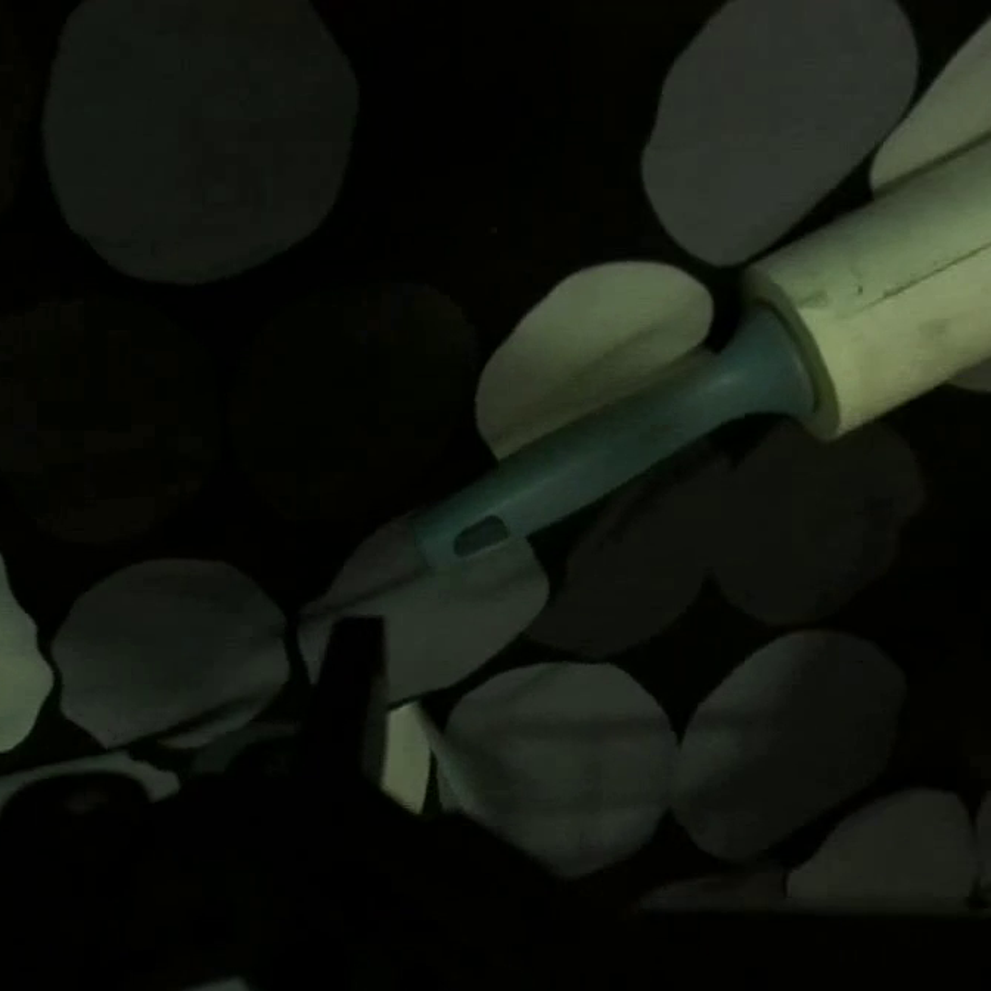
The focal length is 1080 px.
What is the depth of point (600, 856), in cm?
42.1
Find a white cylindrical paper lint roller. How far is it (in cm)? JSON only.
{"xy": [988, 248], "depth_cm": 32.1}
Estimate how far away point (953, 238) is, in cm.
32.2
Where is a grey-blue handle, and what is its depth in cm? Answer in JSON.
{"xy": [589, 459], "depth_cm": 34.5}
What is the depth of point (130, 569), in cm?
34.9
